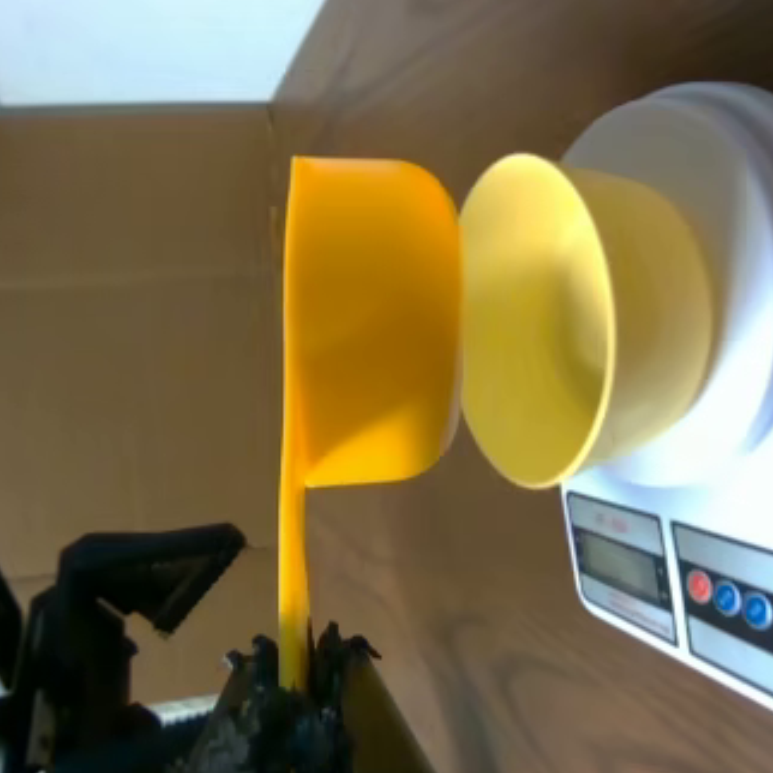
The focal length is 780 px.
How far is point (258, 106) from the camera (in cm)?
103.5
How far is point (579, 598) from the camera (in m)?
0.409
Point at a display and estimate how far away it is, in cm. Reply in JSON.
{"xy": [625, 567], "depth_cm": 33.7}
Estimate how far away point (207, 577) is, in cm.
37.4
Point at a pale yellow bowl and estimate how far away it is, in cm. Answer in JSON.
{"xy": [543, 267], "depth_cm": 32.3}
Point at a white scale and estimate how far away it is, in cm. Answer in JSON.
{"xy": [721, 522], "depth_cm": 27.3}
